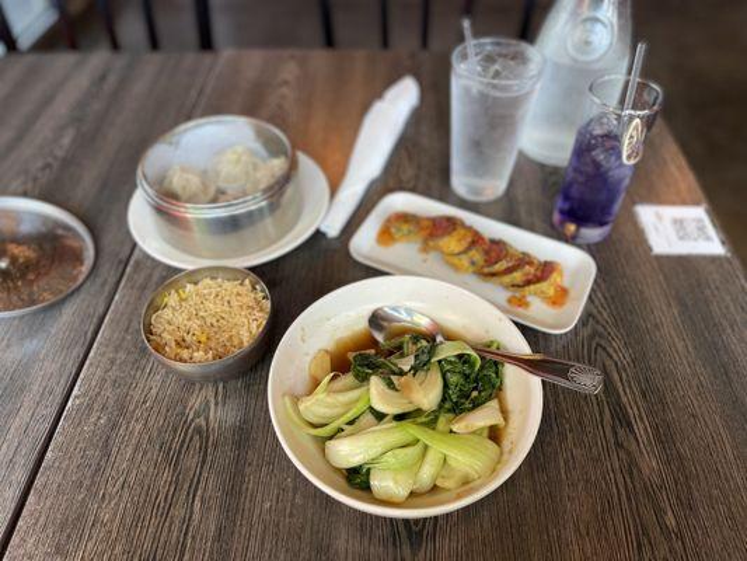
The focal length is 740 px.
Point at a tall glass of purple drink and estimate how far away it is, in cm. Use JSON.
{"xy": [604, 157], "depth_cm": 68.4}
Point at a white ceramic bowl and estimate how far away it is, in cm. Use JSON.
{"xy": [355, 319], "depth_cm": 63.8}
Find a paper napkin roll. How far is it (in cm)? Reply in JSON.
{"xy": [372, 150], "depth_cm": 82.3}
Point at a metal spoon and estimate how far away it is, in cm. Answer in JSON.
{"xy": [523, 362], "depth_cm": 57.7}
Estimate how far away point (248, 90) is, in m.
0.95
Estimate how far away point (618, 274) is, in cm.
71.2
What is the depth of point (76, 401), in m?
0.61
